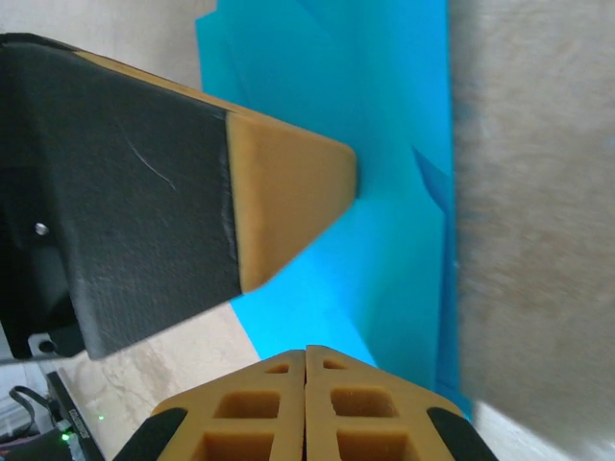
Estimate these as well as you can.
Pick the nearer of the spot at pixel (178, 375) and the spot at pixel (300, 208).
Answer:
Going with the spot at pixel (300, 208).
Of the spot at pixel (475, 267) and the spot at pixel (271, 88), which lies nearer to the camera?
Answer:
Pretty sure it's the spot at pixel (475, 267).
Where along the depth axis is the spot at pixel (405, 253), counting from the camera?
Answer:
It's 9.3 cm away.
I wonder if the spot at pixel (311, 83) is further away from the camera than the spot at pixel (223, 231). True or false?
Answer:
True.
